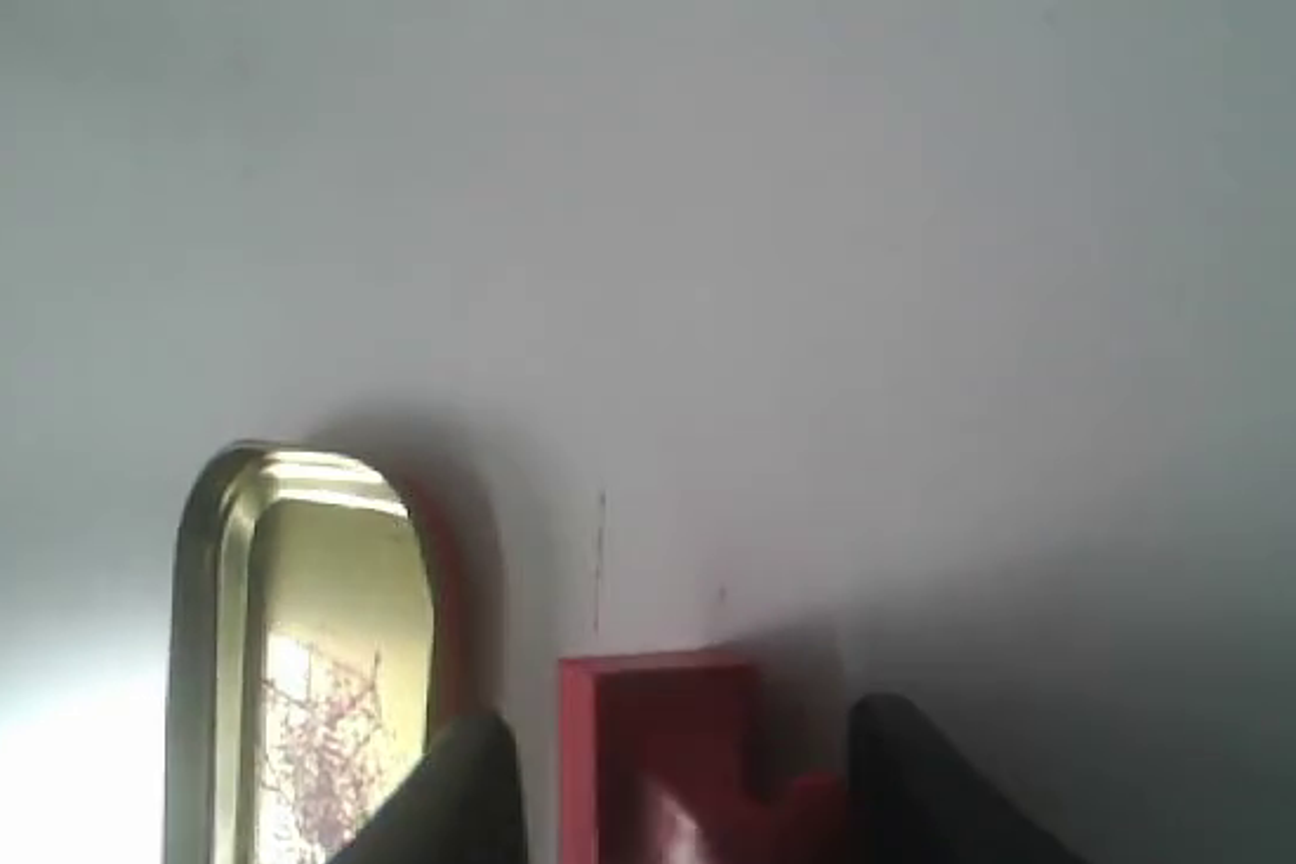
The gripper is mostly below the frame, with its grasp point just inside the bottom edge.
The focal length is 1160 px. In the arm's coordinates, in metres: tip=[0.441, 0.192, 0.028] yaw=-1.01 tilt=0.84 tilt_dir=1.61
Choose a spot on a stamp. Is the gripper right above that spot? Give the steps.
Stamp: at (670, 848)
Going straight down, the gripper lands at: (652, 821)
Gap right in the picture ≈ 0.003 m
Gap up in the picture ≈ -0.002 m
Picture right, in the arm's axes = (cos(yaw), sin(yaw)) = (cos(-1.01), sin(-1.01)) = (0.532, -0.847)
Picture up, in the arm's axes = (-sin(yaw), cos(yaw)) = (0.847, 0.532)
Move = gap right × picture right + gap up × picture up = 0.003 × (0.532, -0.847) + (-0.002) × (0.847, 0.532) = (0.000, -0.004) m
New position = tip + move = (0.441, 0.192) + (0.000, -0.004) = (0.441, 0.188) m
Distance to move = √(0.000² + (-0.004)²) = 0.004 m
Lined up (within 0.02 m)? 0.004 < 0.02, so yes
